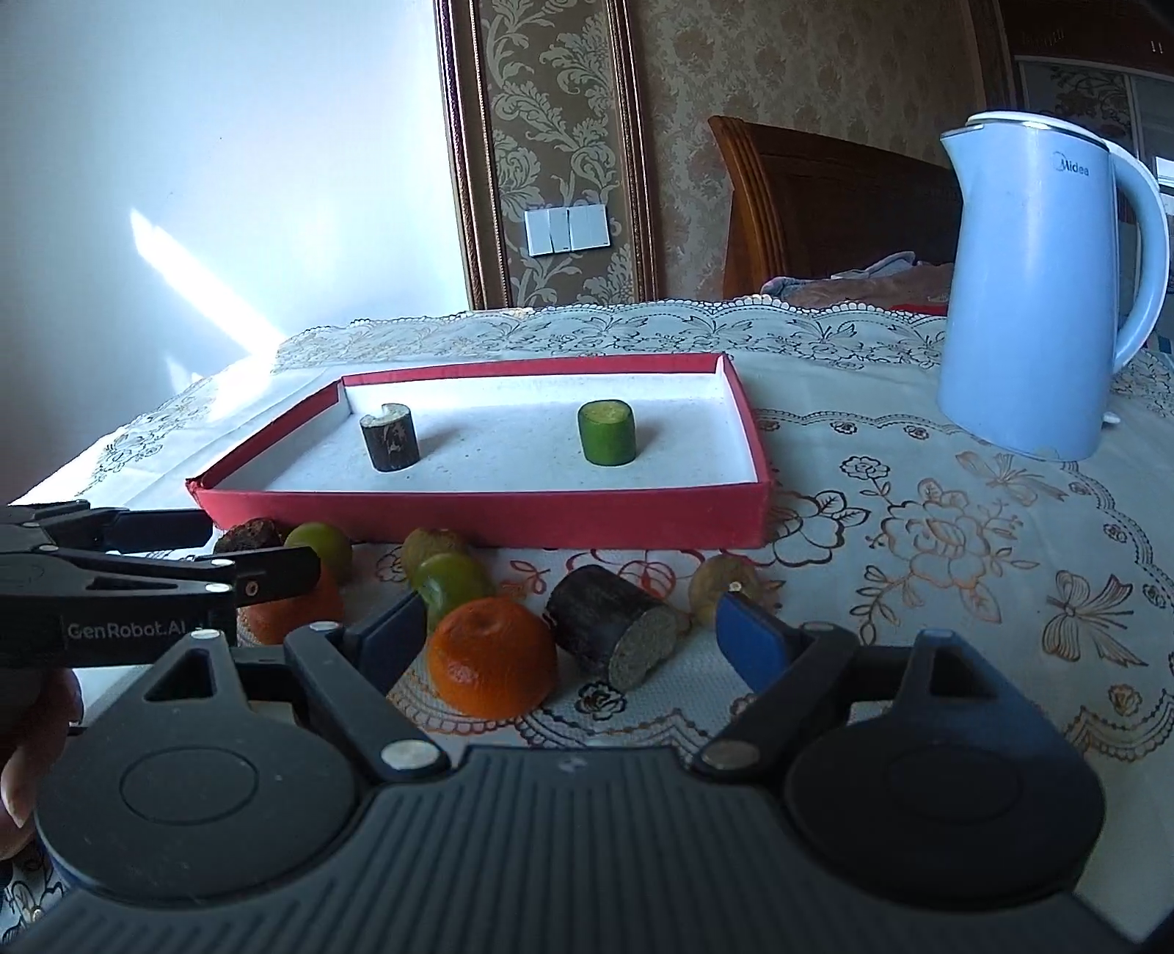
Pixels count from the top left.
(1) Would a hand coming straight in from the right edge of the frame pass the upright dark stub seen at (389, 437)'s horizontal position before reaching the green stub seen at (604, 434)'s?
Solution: no
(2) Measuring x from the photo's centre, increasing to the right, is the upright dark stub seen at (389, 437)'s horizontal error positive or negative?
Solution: negative
